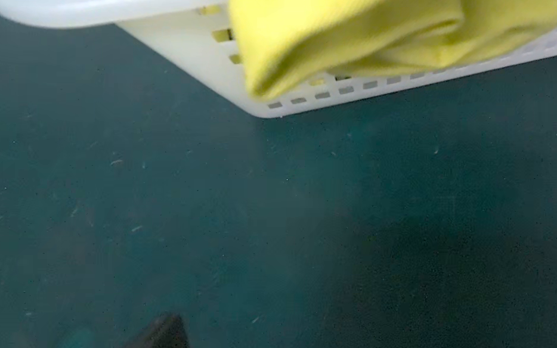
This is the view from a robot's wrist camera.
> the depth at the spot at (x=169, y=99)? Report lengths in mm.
about 228 millimetres
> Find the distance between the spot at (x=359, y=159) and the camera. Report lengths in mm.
about 184 millimetres
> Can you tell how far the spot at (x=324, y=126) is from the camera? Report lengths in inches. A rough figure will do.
about 8 inches
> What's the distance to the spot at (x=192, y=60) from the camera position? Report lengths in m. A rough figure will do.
about 0.14 metres
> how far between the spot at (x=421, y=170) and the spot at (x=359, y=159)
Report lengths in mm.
about 29 millimetres
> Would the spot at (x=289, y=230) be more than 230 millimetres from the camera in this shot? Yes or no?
no
